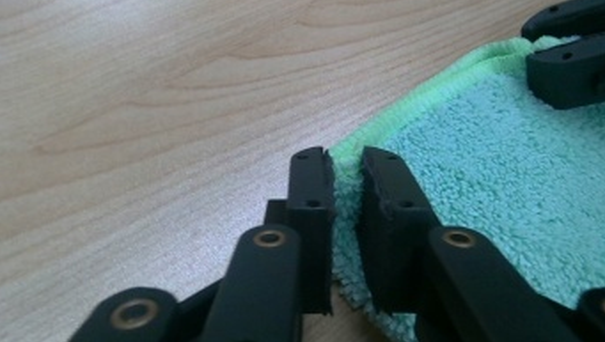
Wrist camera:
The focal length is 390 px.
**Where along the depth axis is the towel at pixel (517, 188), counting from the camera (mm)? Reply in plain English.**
Approximately 107 millimeters.

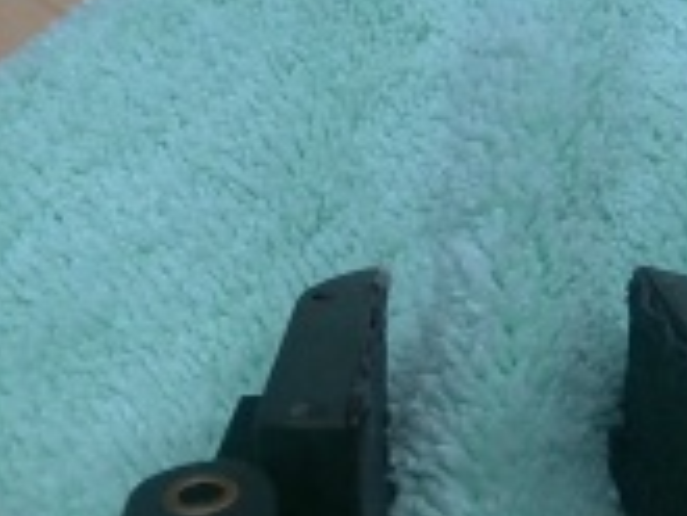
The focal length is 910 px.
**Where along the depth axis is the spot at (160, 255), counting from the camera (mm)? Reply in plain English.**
Approximately 117 millimeters.

